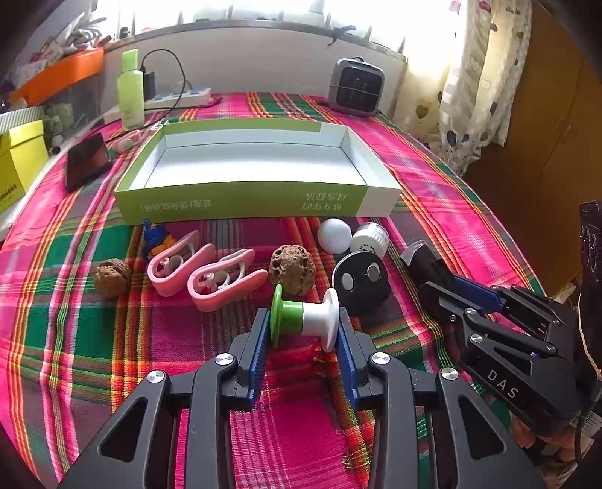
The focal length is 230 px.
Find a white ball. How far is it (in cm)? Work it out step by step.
Position in the image: (334, 235)
Edge pixels: (328, 253), (340, 219)
Size in pixels = √((340 - 328)² + (253 - 219)²) = 36 px
True size ≈ 2.5 cm
Distance = focal length · true size / size in pixels = 230 · 2.5 / 36 = 16.0 cm
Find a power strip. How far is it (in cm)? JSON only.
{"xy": [177, 100], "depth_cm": 32.9}
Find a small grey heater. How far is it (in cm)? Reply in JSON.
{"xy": [356, 92], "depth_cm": 40.0}
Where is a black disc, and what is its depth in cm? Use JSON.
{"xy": [361, 280], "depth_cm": 13.8}
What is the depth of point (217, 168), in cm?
21.8
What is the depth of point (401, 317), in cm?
14.6
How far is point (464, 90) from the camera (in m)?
0.384
